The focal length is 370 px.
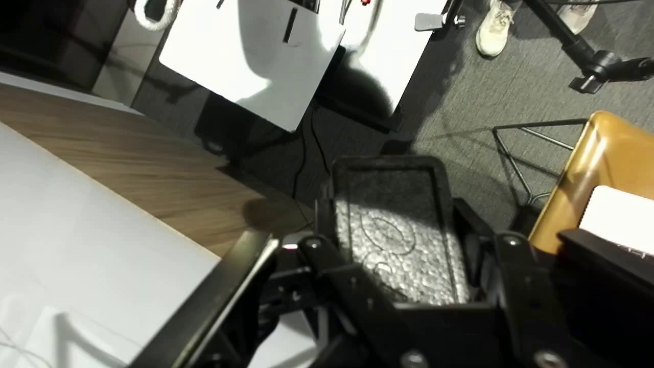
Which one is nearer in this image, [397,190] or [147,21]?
[397,190]

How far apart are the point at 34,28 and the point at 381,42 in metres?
1.422

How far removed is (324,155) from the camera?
4.918ft

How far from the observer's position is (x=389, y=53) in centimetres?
67.3

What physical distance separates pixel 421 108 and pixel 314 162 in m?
0.471

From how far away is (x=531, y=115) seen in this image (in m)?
1.401

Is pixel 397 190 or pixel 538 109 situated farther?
pixel 538 109

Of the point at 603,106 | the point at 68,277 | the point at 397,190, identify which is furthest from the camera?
the point at 603,106

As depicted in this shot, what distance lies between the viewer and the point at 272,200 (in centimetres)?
128.9

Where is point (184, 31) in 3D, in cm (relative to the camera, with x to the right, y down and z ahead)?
(-26.1, -28.2, 69.3)

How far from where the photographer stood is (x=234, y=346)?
92 mm

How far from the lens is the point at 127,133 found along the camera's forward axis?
117.2 cm

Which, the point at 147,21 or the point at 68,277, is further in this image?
the point at 147,21

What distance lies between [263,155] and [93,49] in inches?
32.85

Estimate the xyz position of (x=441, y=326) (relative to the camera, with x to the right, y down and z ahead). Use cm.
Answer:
(2.8, 3.4, 9.0)

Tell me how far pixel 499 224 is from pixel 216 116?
120.2cm

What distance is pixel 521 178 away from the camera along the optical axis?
141.2 cm

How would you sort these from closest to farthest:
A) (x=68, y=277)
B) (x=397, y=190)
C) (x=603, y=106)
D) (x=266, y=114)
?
(x=397, y=190), (x=68, y=277), (x=266, y=114), (x=603, y=106)

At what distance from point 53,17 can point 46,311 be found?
1503 mm

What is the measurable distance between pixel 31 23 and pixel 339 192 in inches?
68.56

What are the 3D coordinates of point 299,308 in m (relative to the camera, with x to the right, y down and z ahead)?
(-0.008, 0.040, 0.121)

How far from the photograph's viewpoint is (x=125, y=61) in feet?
5.152

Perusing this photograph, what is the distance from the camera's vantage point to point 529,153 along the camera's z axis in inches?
55.29
